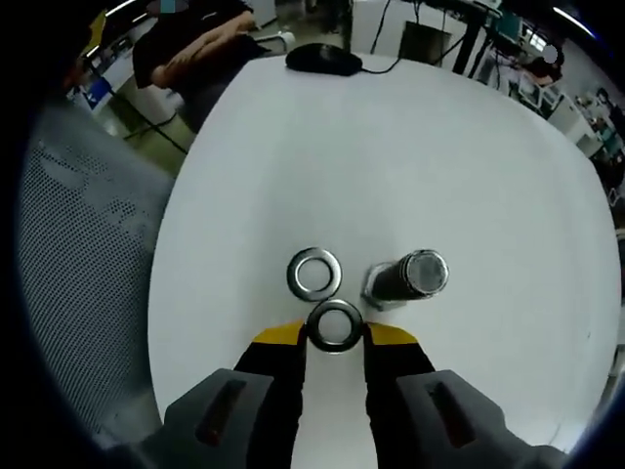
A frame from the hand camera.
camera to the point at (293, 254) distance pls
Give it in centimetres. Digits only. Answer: 14.3
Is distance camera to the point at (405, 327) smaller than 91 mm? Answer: no
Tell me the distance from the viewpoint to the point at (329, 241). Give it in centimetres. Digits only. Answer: 14.5
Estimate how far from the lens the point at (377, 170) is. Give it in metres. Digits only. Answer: 0.165
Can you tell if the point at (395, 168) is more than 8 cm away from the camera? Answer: yes
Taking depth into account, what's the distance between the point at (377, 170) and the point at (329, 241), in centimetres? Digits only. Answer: 7.4
